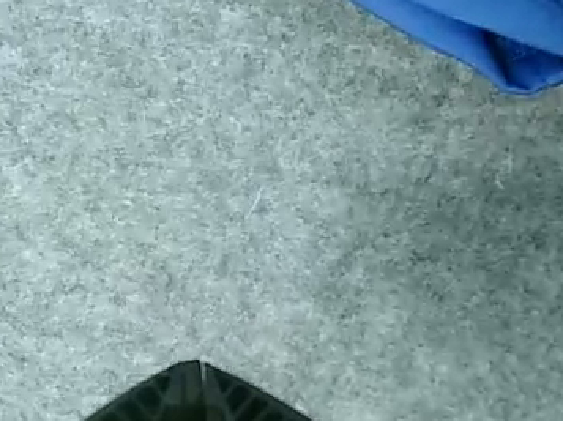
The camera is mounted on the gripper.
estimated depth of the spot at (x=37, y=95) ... 21 cm
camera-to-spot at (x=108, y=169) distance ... 21 cm
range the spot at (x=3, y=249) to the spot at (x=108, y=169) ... 4 cm
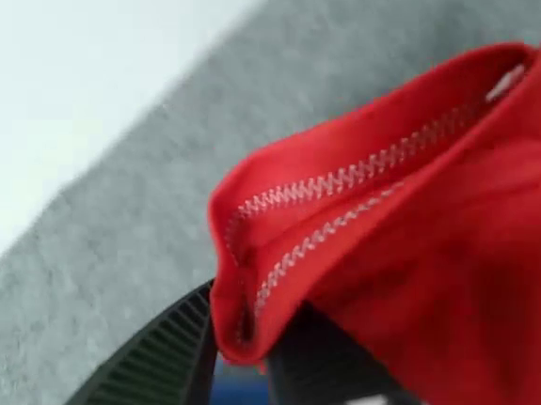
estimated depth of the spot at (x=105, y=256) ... 24 cm
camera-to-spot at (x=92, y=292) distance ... 24 cm
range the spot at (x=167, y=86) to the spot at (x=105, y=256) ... 11 cm
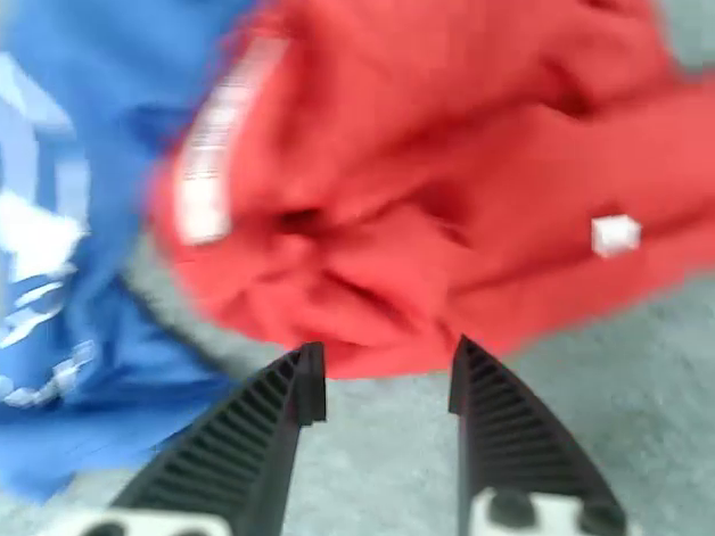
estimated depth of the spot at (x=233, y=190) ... 20 cm
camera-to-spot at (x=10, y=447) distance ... 25 cm
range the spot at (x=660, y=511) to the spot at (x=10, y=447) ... 31 cm
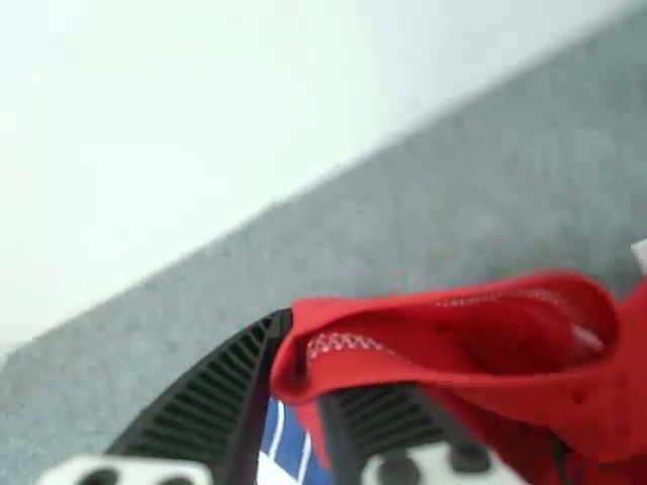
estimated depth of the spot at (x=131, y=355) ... 46 cm
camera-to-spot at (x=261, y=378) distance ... 11 cm
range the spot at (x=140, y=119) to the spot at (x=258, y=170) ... 12 cm
